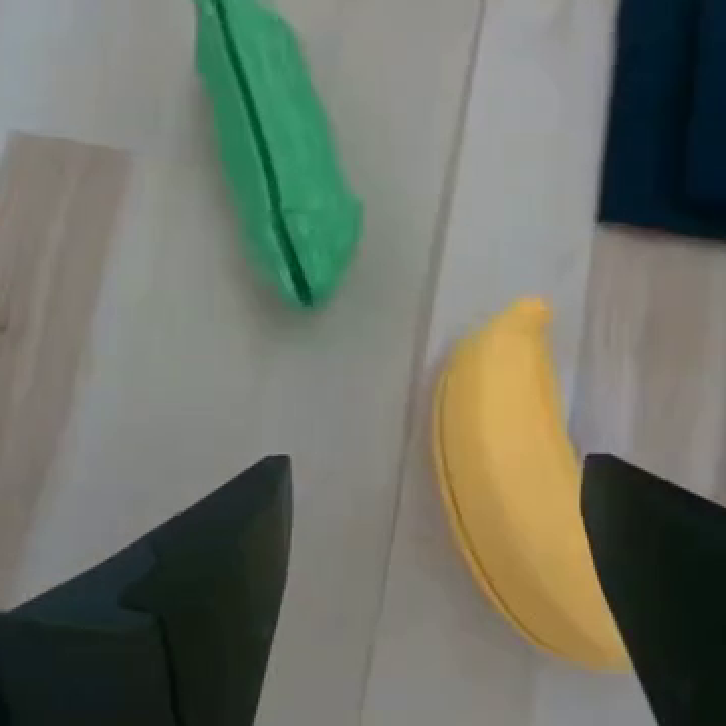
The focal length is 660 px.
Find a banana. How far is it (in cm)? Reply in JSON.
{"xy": [507, 466], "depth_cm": 15.4}
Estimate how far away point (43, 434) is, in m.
0.180
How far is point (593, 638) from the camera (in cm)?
15.1
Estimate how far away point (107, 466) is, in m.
0.179
